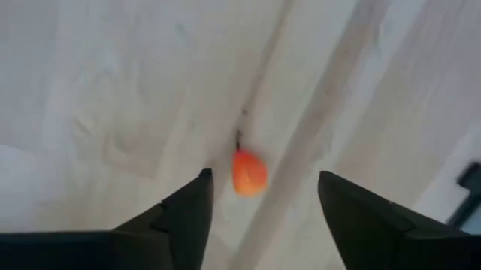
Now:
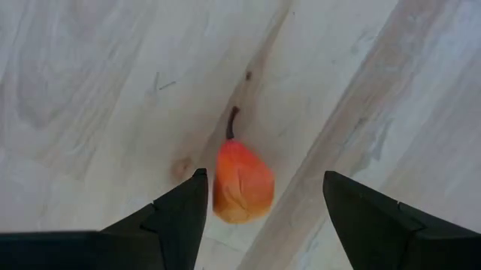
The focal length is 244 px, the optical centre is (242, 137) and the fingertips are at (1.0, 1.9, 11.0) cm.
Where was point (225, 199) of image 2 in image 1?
[241, 184]
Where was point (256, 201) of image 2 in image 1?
[257, 182]
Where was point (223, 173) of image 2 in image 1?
[238, 170]
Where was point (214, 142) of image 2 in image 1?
[228, 151]
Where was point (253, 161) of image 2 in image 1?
[252, 160]
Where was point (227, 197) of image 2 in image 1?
[241, 182]
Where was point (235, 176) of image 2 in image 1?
[244, 170]
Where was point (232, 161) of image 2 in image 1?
[242, 163]
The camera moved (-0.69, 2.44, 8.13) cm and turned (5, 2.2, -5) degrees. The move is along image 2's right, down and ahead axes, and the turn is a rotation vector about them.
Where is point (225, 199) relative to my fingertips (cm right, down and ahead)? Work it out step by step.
Match in image 1: (241, 184)
Lens distortion: small
Without the rotation = (241, 184) rotated by (-5, -2.2, 5) degrees = (226, 206)
Parallax in y = 206 − 199 = 7 px, too small to triangulate
Depth by eye ≈ 10.6 cm
Right of the camera = (x − centre x) × depth / focal length = (225 − 242) × 10.6 / 244 = -0.7 cm
Down from the camera = (y − centre y) × depth / focal length = (199 − 137) × 10.6 / 244 = 2.7 cm
From the fingertips = (right, down, depth) − fingertips = (-0.7, 2.7, 10.6) − (1.0, 1.9, 11.0) = (-1.7, 0.8, -0.4) cm
Would the fingertips close on that exact spot? yes
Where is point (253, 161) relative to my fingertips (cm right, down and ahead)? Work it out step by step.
Match in image 1: (252, 160)
Lens distortion: small
Without the rotation = (252, 160) rotated by (-5, -2.2, 5) degrees = (240, 182)
Parallax in y = 182 − 161 = 21 px
Pixels from centre = 182 − 137 = 45 px
Depth = (focal length × move down − pixels from centre × move ahead) / parallax = (244 × 2.44 − 45 × 8.13) / 21 = (595.36 − 365.85) / 21 = 229.51 / 21 = 10.9 cm
Right of the camera = (x − centre x) × depth / focal length = (253 − 242) × 10.9 / 244 = 0.5 cm
Down from the camera = (y − centre y) × depth / focal length = (161 − 137) × 10.9 / 244 = 1.1 cm
From the fingertips = (right, down, depth) − fingertips = (0.5, 1.1, 10.9) − (1.0, 1.9, 11.0) = (-0.5, -0.8, -0.1) cm
Would the fingertips close on that exact spot? yes
